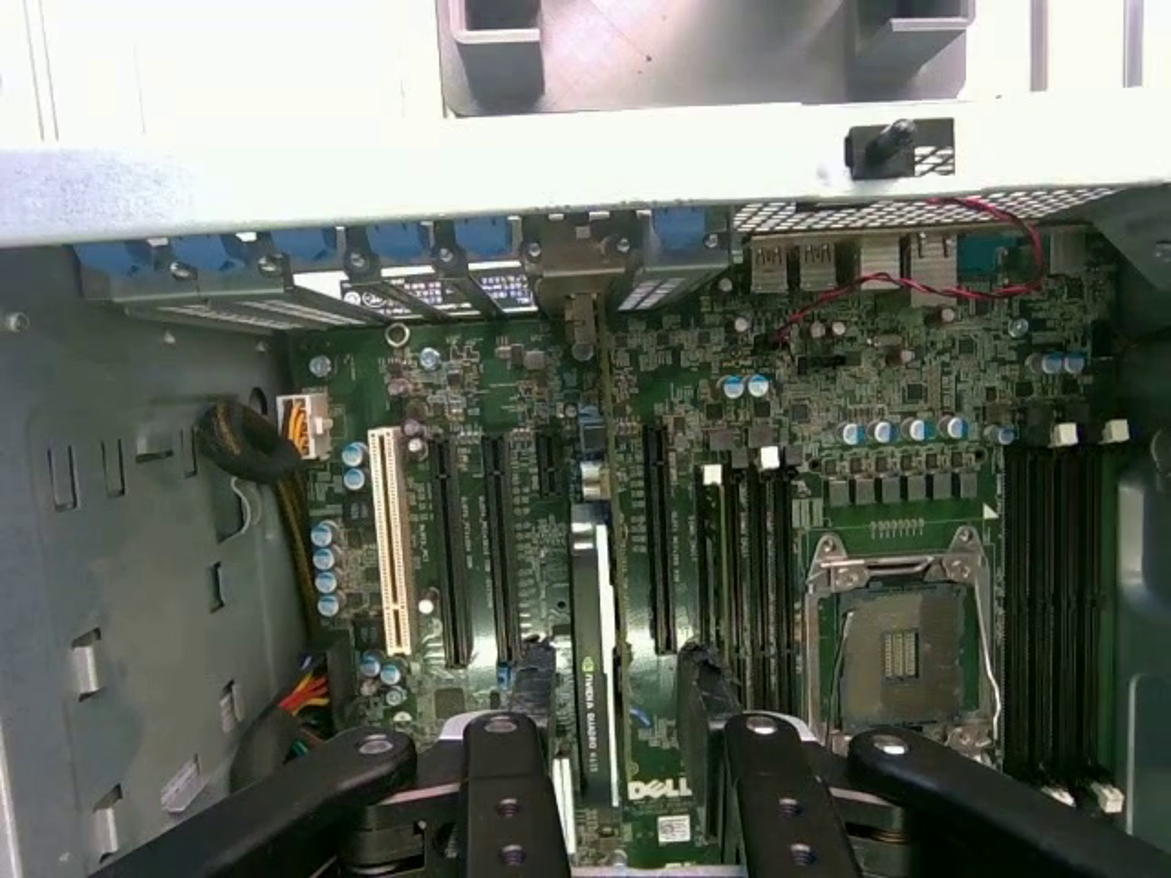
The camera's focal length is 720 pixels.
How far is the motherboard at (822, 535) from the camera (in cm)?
28.4
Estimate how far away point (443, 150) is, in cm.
12.3
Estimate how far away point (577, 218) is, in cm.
16.4
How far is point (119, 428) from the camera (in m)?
0.178
